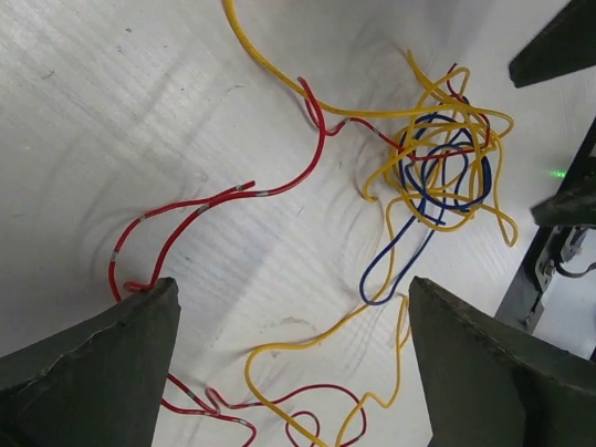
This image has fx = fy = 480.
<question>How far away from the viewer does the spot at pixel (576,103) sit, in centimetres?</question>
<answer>39.4cm</answer>
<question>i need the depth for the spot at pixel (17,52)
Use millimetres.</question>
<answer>113mm</answer>
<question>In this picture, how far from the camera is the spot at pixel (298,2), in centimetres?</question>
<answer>16.5cm</answer>
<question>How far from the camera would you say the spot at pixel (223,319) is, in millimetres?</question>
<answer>184mm</answer>
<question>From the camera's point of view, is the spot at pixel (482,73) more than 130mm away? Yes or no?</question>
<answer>yes</answer>
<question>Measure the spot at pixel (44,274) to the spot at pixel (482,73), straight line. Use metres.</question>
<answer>0.242m</answer>
